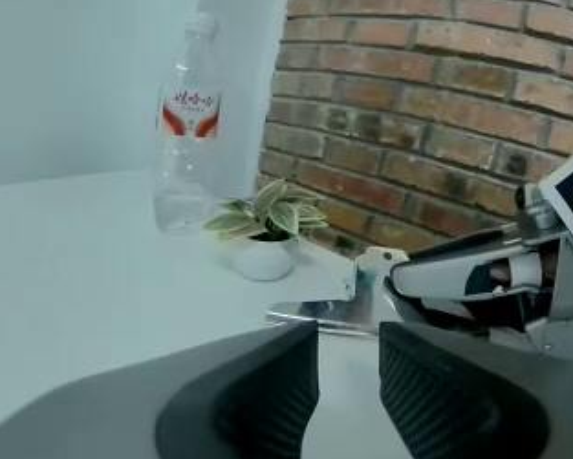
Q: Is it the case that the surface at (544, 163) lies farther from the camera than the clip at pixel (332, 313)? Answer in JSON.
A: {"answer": true}
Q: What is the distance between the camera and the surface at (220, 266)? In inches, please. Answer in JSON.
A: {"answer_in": 10.4}
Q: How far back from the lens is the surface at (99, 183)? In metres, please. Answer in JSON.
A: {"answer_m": 0.408}
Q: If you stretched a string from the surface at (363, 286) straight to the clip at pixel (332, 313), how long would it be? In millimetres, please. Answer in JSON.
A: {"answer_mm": 39}
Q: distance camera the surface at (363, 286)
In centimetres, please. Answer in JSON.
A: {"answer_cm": 22.7}
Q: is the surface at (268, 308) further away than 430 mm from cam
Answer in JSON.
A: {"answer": false}
